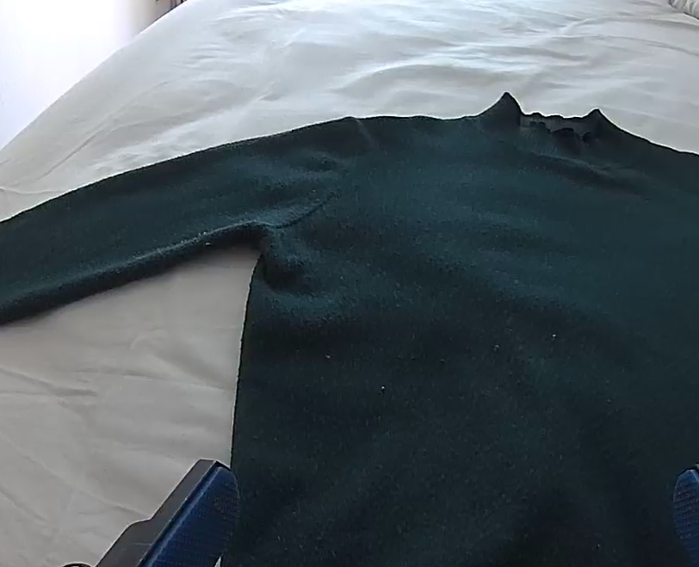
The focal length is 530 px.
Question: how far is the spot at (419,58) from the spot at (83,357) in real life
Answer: roughly 0.574 meters

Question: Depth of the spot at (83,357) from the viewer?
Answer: roughly 0.341 meters

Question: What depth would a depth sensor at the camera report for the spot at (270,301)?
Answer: roughly 0.356 meters

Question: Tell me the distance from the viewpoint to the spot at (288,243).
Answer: roughly 0.395 meters

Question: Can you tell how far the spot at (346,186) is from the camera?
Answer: roughly 0.439 meters

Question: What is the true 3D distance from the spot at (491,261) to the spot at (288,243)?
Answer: roughly 0.150 meters

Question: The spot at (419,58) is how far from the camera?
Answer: roughly 0.687 meters

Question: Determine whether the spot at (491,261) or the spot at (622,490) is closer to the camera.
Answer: the spot at (622,490)

